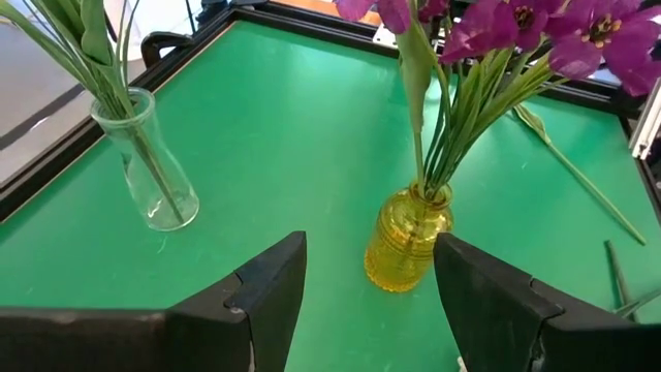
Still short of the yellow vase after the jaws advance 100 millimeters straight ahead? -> Yep.
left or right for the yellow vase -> Going by the photo, right.
